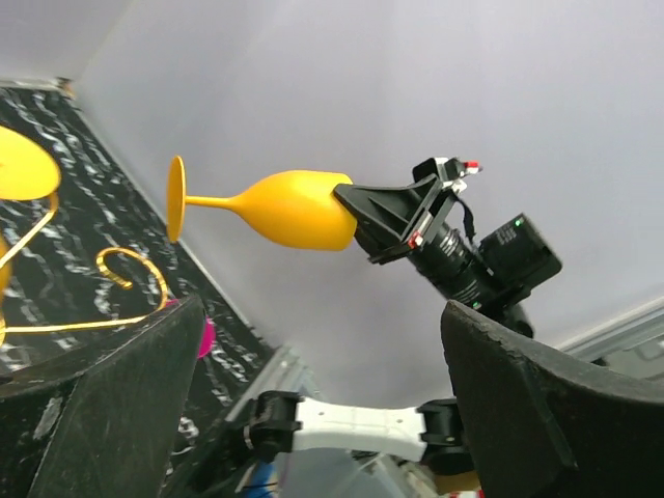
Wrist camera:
Determine whether the point at (42,154) is located at a distance greater than 20 inches from the camera.
Answer:
no
What is the distance between the camera and the point at (65,172)? (in inches) No need to be exact. Just the number.
Answer:
28
Is the point at (577,65) located more distant from the camera compared to the point at (521,438)?
Answer:
yes
camera to the point at (186,418) distance pls
(in inches) No need to be exact. Just the number.
Answer:
25
